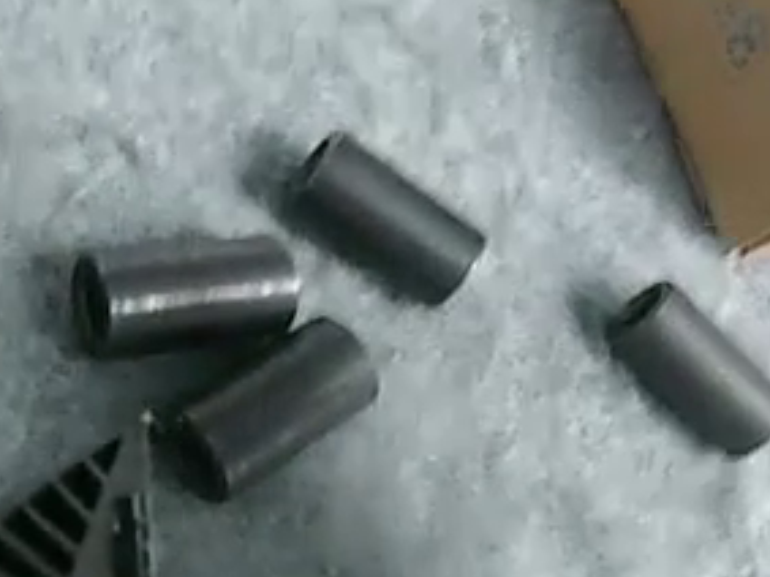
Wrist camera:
length of the sleeve:
1.5 inches
gripper opening for the sleeve:
0.7 inches
distance camera to the sleeve:
7.7 inches
